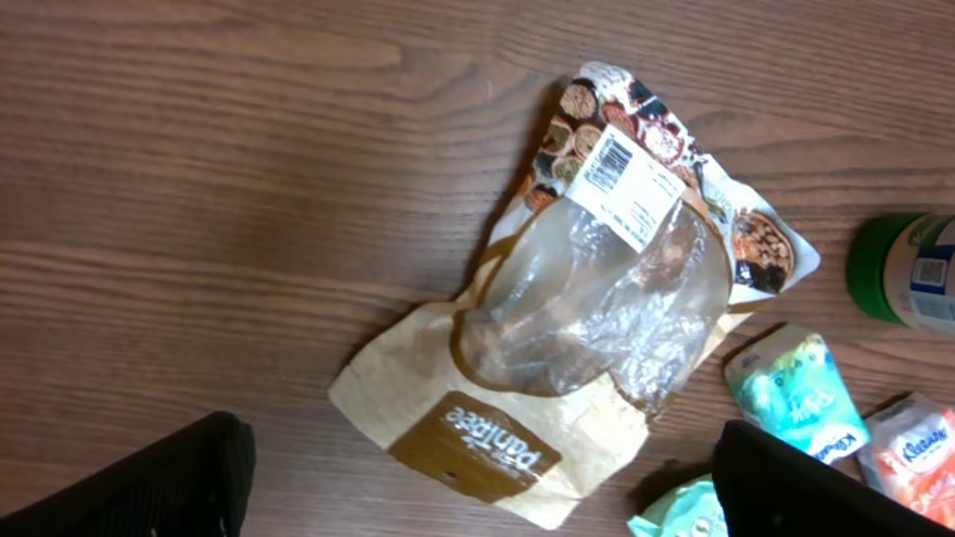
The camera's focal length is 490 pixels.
### Could you work out how the pale green wipes pack located at x=688, y=504 must move to reach the white barcode sticker located at x=628, y=191, in terms of the camera's left/right, up/down and forward/back?
Left 4.7 centimetres / up 16.4 centimetres / back 4.4 centimetres.

### With the gripper camera view in mind, would the white barcode sticker located at x=628, y=191 be narrower than 3 centimetres?
No.

### which direction does the snack bag located at x=509, y=388 need to be dragged to reach the pale green wipes pack located at x=688, y=504, right or left?
Right.

### The pale green wipes pack located at x=688, y=504 doesn't move. Which direction in the frame, up or down, does the snack bag located at x=509, y=388 have to travel to reach it?
Down.

